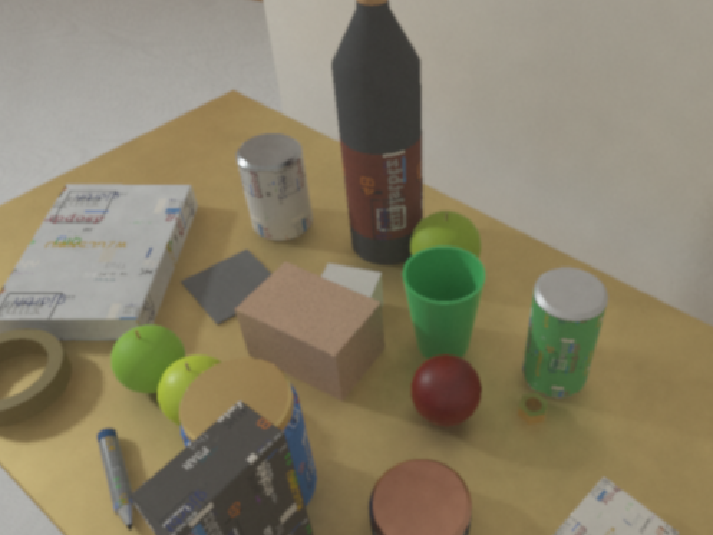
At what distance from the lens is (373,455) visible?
2.051 ft

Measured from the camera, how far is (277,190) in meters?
0.797

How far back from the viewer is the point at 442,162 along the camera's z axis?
101.6 centimetres

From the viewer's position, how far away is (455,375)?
0.602 metres

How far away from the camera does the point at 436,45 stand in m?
0.899

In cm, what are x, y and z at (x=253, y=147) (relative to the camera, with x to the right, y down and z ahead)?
(-11.5, -13.7, 80.7)

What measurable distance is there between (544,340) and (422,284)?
14.5 centimetres

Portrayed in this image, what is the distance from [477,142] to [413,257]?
0.341m

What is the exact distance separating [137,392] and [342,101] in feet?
1.150

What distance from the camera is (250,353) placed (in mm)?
721

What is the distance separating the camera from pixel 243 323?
686 mm

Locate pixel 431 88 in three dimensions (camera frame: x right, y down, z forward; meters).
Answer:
(0.104, -0.249, 0.949)

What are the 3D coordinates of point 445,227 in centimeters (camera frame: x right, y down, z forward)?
(9.7, -4.4, 73.8)

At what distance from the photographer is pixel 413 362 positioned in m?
0.699

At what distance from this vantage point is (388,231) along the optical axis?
0.771 m

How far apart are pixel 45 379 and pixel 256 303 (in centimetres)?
21.2
